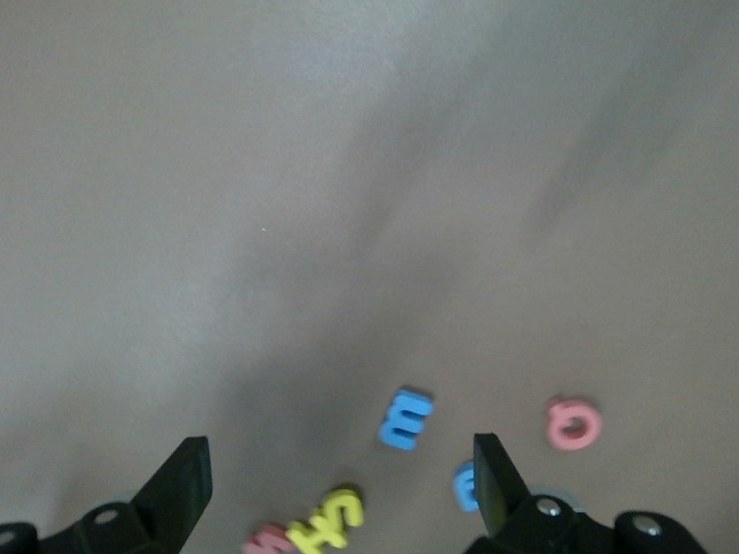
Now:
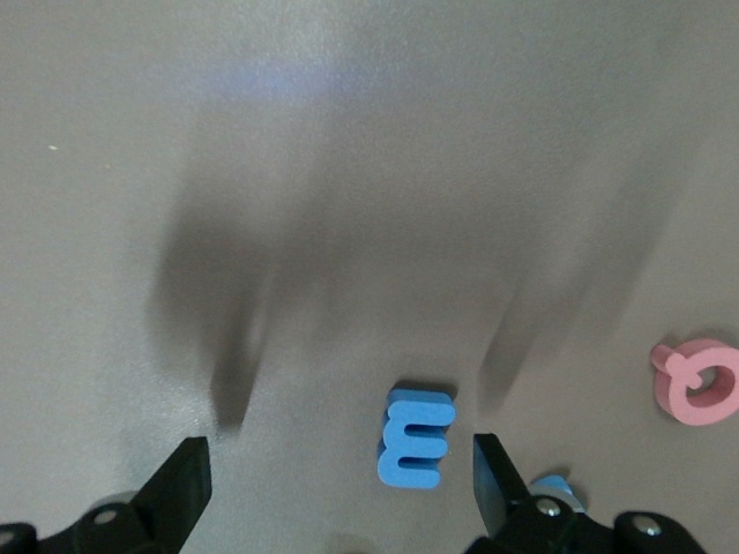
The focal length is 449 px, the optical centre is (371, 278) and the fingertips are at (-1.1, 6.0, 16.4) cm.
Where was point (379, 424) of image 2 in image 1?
[386, 406]
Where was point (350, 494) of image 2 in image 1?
[359, 443]
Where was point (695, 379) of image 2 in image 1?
[568, 421]
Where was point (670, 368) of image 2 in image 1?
[553, 412]
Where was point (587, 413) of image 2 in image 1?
[503, 429]
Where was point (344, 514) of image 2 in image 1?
[353, 454]
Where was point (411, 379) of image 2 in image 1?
[411, 385]
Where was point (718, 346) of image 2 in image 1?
[584, 405]
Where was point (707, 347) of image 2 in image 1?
[577, 404]
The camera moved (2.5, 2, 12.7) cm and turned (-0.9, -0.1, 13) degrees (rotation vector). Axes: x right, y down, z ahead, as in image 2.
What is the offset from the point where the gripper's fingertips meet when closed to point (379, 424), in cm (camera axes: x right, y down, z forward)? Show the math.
Match in image 1: (386, 406)
Lens distortion: small
Without the rotation = (386, 406) rotated by (0.9, 0.1, -13) degrees = (414, 392)
Parallax in x = 414 - 379 = 35 px
Pixels from centre = 414 - 371 = 43 px
Depth = (focal length * move right - pixels from centre * move ahead) / parallax = (449 * 2.5 - 43 * 12.7) / 35 = (1122.5 - 546.1) / 35 = 576.4 / 35 = 16.5 cm
Right of the camera = (x - centre x) * depth / focal length = (379 - 371) * 16.5 / 449 = 0.3 cm
Down from the camera = (y - centre y) * depth / focal length = (424 - 278) * 16.5 / 449 = 5.4 cm
From the fingertips = (right, down, depth) - fingertips = (0.3, 5.4, 16.5) - (-1.1, 6.0, 16.4) = (1.4, -0.6, 0.1) cm
Between the fingers? yes
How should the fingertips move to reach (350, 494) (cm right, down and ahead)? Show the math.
Match in image 1: (359, 443)
Lens distortion: small
Without the rotation = (359, 443) rotated by (0.9, 0.1, -13) degrees = (396, 433)
Parallax in y = 433 - 494 = -61 px
Pixels from centre = 433 - 278 = 155 px
Depth = (focal length * move down - pixels from centre * move ahead) / parallax = (449 * 2 - 155 * 12.7) / (-61) = (898 - 1968.5) / (-61) = -1070.5 / (-61) = 17.5 cm
Right of the camera = (x - centre x) * depth / focal length = (350 - 371) * 17.5 / 449 = -0.8 cm
Down from the camera = (y - centre y) * depth / focal length = (494 - 278) * 17.5 / 449 = 8.4 cm
From the fingertips = (right, down, depth) - fingertips = (-0.8, 8.4, 17.5) - (-1.1, 6.0, 16.4) = (0.3, 2.4, 1.1) cm
Between the fingers? no
